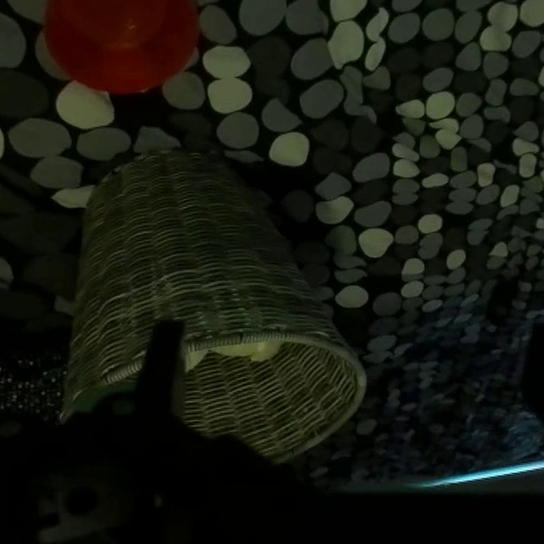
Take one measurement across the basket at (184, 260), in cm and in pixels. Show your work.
Actual size ≈ 23.6 cm
Edge pixels: (77, 289), (328, 316)
Apparent size = √((328 − 77)² + (316 − 289)²) = 252 px
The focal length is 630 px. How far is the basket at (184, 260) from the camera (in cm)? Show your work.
Distance from the camera = focal length × actual size / apparent size = 630 × 23.6 / 252 = 59.0 cm
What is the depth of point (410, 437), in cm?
131.2
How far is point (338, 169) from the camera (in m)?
0.692
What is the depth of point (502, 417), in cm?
129.4
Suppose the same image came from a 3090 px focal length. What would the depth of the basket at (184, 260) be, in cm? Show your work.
Distance from the camera = focal length × actual size / apparent size = 3090 × 23.6 / 252 = 289.4 cm
